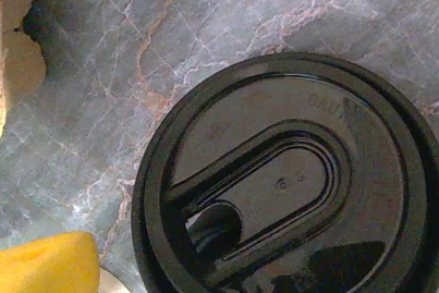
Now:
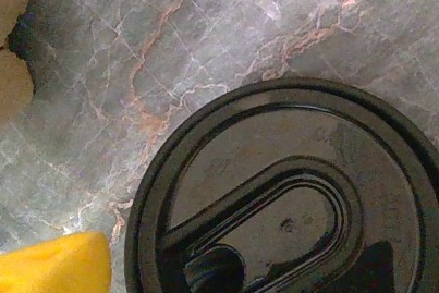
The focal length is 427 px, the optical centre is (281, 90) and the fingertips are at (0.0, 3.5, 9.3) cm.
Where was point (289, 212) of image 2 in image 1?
[284, 171]
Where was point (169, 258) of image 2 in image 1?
[172, 210]
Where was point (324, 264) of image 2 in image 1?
[315, 216]
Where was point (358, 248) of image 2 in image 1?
[347, 202]
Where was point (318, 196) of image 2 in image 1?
[311, 156]
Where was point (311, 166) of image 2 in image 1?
[305, 128]
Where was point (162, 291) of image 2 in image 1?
[166, 238]
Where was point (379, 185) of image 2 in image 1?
[368, 147]
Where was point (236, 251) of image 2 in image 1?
[235, 206]
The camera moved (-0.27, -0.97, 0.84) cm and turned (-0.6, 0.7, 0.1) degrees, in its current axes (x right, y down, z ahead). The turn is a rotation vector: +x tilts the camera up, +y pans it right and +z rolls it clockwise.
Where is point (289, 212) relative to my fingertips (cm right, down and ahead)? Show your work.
Match in image 1: (284, 171)
Lens distortion: small
Corrected for the turn = (284, 171) rotated by (0.6, -0.7, -0.1) degrees = (279, 166)
Shift in y = 166 − 212 = -46 px
Pixels from centre = 166 − 90 = 76 px
Depth = (focal length × move down − pixels from centre × move ahead) / shift = (427 × (-0.97) − 76 × 0.84) / (-46) = (-414.19 − 63.84) / (-46) = -478.03 / (-46) = 10.4 cm
Right of the camera = (x − centre x) × depth / focal length = (289 − 281) × 10.4 / 427 = 0.2 cm
Down from the camera = (y − centre y) × depth / focal length = (212 − 90) × 10.4 / 427 = 3.0 cm
From the fingertips = (right, down, depth) − fingertips = (0.2, 3.0, 10.4) − (0.0, 3.5, 9.3) = (0.2, -0.5, 1.1) cm
Between the fingers? maybe
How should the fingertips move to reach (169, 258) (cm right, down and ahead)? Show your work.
Match in image 1: (172, 210)
Lens distortion: small
Corrected for the turn = (172, 210) rotated by (0.6, -0.7, -0.1) degrees = (167, 206)
Shift in y = 206 − 258 = -52 px
Pixels from centre = 206 − 90 = 116 px
Depth = (focal length × move down − pixels from centre × move ahead) / shift = (427 × (-0.97) − 116 × 0.84) / (-52) = (-414.19 − 97.44) / (-52) = -511.63 / (-52) = 9.8 cm
Right of the camera = (x − centre x) × depth / focal length = (169 − 281) × 9.8 / 427 = -2.6 cm
Down from the camera = (y − centre y) × depth / focal length = (258 − 90) × 9.8 / 427 = 3.9 cm
From the fingertips = (right, down, depth) − fingertips = (-2.6, 3.9, 9.8) − (0.0, 3.5, 9.3) = (-2.6, 0.4, 0.5) cm
Between the fingers? maybe
